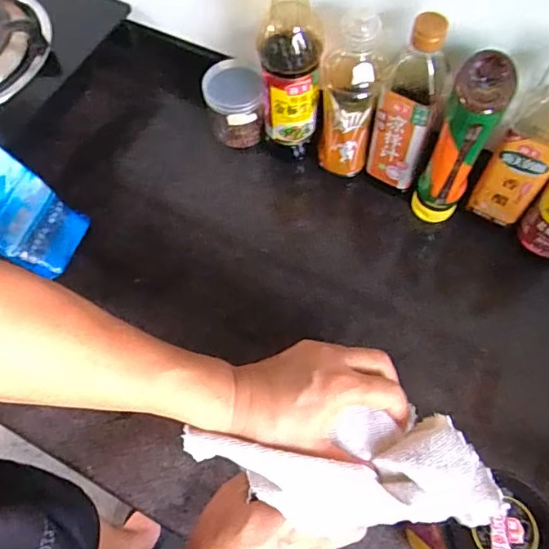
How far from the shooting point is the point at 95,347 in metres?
0.345

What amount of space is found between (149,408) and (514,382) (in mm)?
410

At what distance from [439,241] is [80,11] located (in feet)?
1.946

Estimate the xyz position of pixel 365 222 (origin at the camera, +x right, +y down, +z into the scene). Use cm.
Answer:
(11.7, -6.7, 66.5)

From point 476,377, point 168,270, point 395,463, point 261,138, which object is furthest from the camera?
point 261,138

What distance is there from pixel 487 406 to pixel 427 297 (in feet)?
0.452

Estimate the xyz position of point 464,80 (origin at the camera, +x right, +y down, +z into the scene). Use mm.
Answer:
(178, -182, 485)

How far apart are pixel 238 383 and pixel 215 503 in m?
0.096

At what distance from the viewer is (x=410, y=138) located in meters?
0.571

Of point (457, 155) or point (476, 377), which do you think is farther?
point (476, 377)

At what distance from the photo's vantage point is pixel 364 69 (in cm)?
52.8

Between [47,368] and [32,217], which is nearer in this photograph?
[47,368]

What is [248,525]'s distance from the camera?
37.7cm

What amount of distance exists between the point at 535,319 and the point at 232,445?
0.408 metres

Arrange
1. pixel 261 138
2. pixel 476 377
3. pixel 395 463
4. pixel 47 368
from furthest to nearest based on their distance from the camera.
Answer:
1. pixel 261 138
2. pixel 476 377
3. pixel 395 463
4. pixel 47 368

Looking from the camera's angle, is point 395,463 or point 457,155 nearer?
point 395,463

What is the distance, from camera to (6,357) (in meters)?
0.329

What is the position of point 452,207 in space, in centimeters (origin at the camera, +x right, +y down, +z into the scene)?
(22.1, -8.3, 64.4)

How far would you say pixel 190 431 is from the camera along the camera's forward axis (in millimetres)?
385

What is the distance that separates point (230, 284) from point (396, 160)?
248mm

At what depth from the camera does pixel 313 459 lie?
14.68 inches

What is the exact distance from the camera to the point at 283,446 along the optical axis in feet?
1.225

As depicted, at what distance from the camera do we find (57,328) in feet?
1.098
